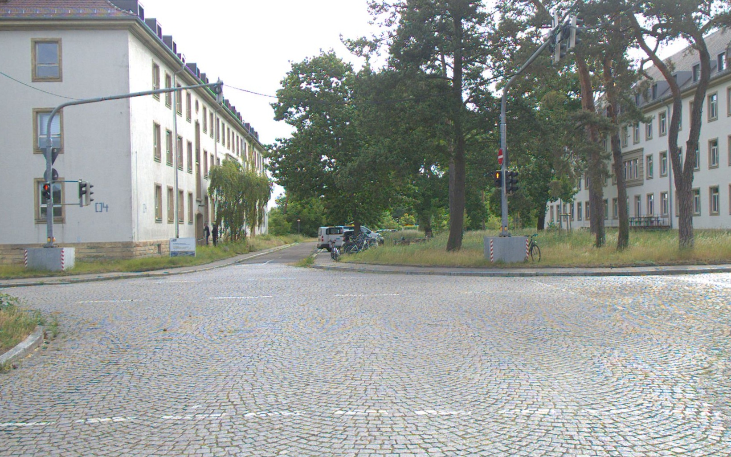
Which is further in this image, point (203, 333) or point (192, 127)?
point (192, 127)

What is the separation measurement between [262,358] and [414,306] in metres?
6.17

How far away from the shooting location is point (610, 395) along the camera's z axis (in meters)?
6.57

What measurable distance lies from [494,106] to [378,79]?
16.7 ft

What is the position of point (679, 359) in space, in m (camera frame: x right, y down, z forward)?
(3.66, 1.46, 8.32)

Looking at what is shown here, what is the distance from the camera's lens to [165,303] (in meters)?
16.3

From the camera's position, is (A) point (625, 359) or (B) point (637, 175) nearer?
(A) point (625, 359)

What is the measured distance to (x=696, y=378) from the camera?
7.30 m

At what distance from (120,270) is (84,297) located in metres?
12.1

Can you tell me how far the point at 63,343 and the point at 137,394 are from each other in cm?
442

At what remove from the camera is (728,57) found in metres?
25.0

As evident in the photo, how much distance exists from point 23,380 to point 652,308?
10712 millimetres

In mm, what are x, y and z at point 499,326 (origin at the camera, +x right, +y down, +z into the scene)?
(2104, 1467, 11265)

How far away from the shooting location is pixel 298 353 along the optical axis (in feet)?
29.4

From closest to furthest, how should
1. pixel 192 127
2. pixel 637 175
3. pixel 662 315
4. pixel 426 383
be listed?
1. pixel 426 383
2. pixel 662 315
3. pixel 192 127
4. pixel 637 175

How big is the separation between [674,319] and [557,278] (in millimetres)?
8826

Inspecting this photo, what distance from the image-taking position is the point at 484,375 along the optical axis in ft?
24.6

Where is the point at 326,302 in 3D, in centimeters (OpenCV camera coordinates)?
(-84, 151, 1543)

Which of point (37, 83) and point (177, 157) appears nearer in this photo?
point (37, 83)

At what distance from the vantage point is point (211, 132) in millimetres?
61326

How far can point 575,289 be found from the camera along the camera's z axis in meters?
17.3

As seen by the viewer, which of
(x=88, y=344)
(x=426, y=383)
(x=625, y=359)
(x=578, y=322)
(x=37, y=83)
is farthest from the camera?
(x=37, y=83)

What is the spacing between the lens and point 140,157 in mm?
39273
